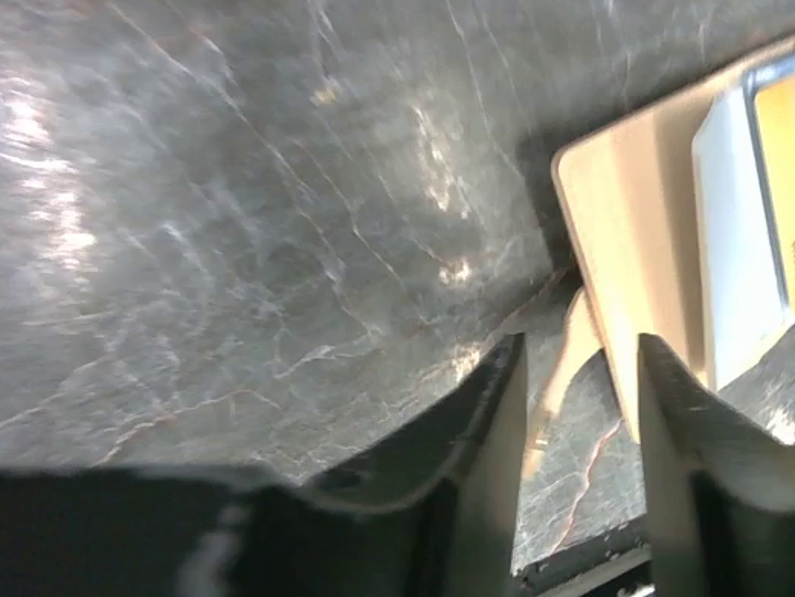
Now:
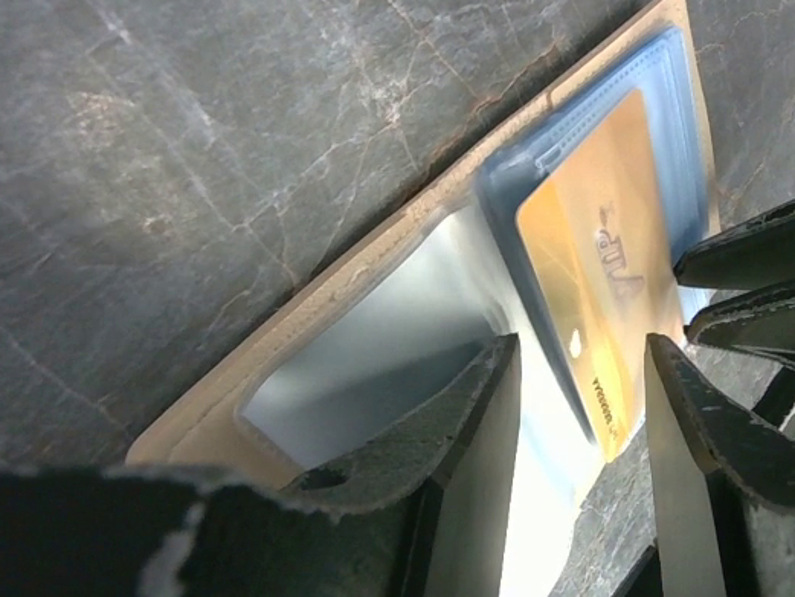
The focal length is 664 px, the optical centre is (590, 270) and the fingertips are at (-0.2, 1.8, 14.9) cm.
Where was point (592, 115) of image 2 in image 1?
out of view
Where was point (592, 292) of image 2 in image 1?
out of view
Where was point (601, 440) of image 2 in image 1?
[792, 295]
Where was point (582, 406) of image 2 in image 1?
[780, 260]
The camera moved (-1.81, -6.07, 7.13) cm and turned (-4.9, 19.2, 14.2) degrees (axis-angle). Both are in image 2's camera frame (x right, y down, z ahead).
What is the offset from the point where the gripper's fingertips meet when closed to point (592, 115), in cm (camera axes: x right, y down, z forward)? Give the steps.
In image 1: out of view, so can't triangulate
Depth ≈ 15.0 cm
Right of the camera = (x - centre x) * depth / focal length = (592 - 590) * 15.0 / 664 = 0.0 cm
Down from the camera = (y - centre y) * depth / focal length = (115 - 270) * 15.0 / 664 = -3.5 cm
From the fingertips = (right, down, depth) - fingertips = (0.0, -3.5, 15.0) - (-0.2, 1.8, 14.9) = (0.2, -5.3, 0.1) cm
Between the fingers? no
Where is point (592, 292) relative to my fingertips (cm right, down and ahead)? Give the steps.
In image 1: out of view, so can't triangulate
Depth ≈ 16.2 cm
Right of the camera = (x - centre x) * depth / focal length = (592 - 590) * 16.2 / 664 = 0.0 cm
Down from the camera = (y - centre y) * depth / focal length = (292 - 270) * 16.2 / 664 = 0.5 cm
From the fingertips = (right, down, depth) - fingertips = (0.0, 0.5, 16.2) - (-0.2, 1.8, 14.9) = (0.2, -1.3, 1.3) cm
Between the fingers? no
